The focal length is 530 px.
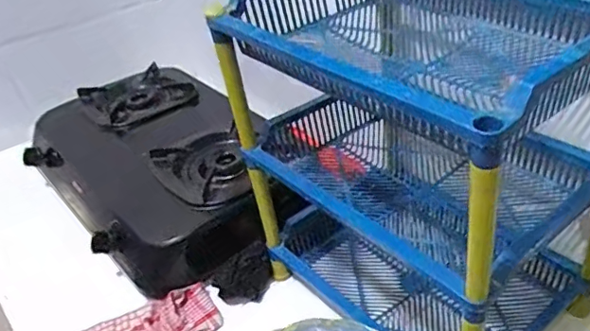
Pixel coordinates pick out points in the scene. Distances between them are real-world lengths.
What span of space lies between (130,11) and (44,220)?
24.66 inches

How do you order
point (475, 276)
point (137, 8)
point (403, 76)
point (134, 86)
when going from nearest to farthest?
point (475, 276) → point (403, 76) → point (134, 86) → point (137, 8)

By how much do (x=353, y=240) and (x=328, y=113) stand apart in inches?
8.65

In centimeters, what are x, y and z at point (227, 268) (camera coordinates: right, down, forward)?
(-10.0, 15.8, 81.9)

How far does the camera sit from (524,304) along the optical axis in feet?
2.00

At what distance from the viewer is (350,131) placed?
786 mm

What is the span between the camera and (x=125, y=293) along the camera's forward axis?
4.393ft

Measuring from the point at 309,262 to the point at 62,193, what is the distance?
626 millimetres

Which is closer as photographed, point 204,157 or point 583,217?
point 583,217

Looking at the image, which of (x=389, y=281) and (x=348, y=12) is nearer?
(x=348, y=12)

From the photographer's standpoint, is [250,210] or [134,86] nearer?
[250,210]

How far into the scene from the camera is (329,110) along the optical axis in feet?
2.50

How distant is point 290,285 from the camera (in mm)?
827

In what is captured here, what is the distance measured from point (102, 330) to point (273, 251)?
270mm

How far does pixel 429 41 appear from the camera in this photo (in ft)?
2.04

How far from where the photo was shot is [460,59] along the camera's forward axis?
578 mm

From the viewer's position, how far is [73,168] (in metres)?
1.18

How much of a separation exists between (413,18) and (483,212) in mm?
345

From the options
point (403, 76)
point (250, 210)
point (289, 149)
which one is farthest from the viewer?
point (250, 210)

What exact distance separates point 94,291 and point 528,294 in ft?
3.34

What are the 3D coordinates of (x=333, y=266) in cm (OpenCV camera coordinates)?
(6.3, 16.0, 83.0)

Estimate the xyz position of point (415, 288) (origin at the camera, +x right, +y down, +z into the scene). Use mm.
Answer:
(177, 182, 752)

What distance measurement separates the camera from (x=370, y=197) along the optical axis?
68.0 cm
